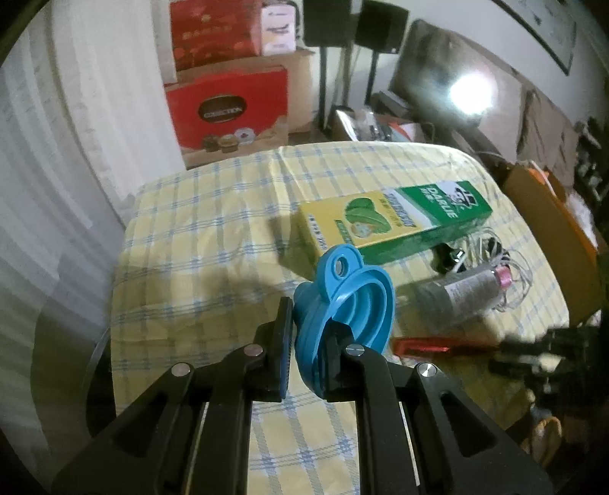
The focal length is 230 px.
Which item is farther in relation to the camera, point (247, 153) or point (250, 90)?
point (247, 153)

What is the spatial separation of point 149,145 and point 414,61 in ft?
3.559

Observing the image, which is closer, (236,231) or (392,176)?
(236,231)

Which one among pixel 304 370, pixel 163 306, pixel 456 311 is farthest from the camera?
pixel 163 306

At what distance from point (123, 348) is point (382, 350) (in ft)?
0.722

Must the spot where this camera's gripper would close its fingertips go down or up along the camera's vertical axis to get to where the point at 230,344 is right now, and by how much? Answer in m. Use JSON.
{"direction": "down", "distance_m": 0.045}

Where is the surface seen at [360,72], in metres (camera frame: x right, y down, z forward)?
(0.262, -0.778, 0.827)

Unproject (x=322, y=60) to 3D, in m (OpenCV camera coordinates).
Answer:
(0.069, -0.636, 0.626)

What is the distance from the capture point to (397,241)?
0.627ft

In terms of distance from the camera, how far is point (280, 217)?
24.8cm

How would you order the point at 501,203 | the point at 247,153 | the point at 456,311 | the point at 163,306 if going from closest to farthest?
the point at 456,311
the point at 163,306
the point at 501,203
the point at 247,153

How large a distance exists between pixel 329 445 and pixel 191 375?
137mm

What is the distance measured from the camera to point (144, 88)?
26.9cm

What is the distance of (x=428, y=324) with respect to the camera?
18.4 cm

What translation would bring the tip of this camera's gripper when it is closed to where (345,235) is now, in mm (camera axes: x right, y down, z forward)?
(34, -42, 54)

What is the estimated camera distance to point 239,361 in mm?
72

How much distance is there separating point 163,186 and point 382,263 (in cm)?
29.1

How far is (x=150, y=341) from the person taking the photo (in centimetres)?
16.5

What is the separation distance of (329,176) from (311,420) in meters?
0.268

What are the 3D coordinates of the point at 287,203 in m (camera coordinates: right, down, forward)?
(-0.017, -0.047, 0.261)

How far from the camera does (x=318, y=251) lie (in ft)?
0.581

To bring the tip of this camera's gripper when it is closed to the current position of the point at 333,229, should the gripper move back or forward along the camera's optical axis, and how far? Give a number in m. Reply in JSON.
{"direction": "forward", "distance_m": 0.057}

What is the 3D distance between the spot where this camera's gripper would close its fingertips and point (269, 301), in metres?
0.071

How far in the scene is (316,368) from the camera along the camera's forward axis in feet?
0.282

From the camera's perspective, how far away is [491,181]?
12.85 inches

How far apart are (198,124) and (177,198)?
336mm
